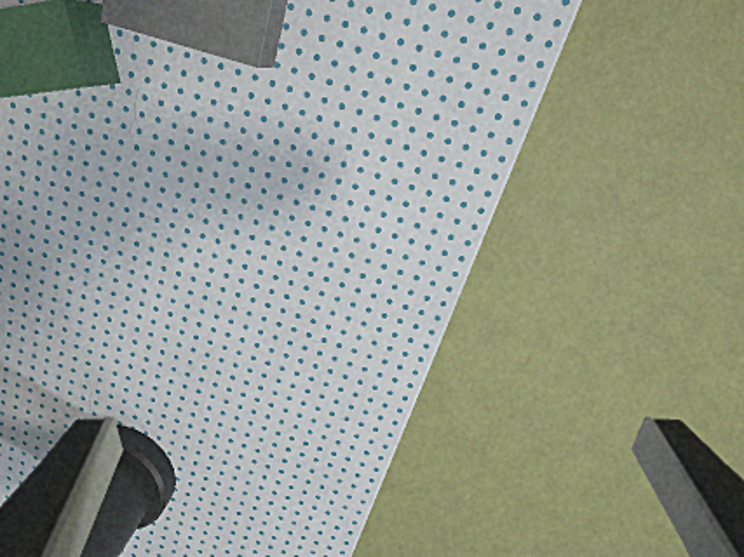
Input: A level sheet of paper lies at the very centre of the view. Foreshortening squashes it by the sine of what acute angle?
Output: 67°
